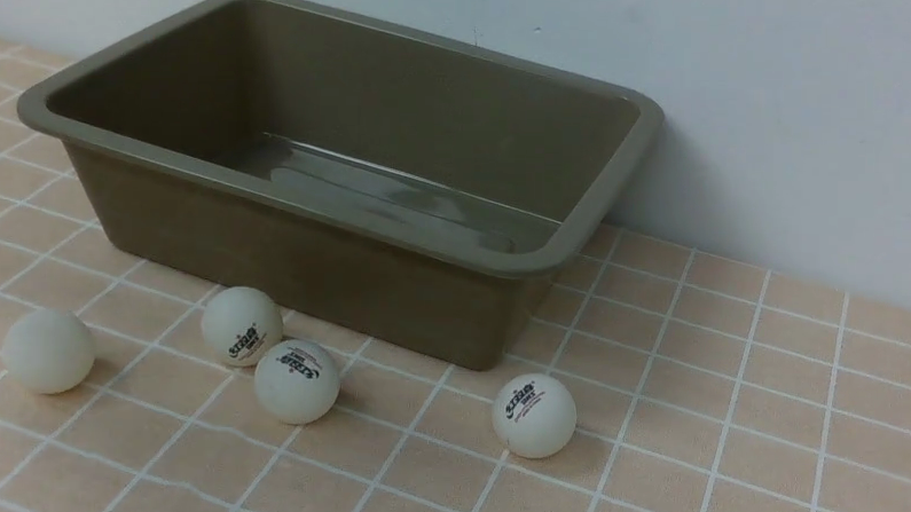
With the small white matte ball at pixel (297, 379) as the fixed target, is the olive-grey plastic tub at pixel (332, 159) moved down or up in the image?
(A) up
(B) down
(B)
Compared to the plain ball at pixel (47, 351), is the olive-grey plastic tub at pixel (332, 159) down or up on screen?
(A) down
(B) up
(B)
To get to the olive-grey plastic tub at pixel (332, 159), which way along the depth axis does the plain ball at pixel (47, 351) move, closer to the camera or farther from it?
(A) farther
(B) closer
(A)
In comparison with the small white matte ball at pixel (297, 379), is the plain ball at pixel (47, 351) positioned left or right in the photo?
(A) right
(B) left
(B)
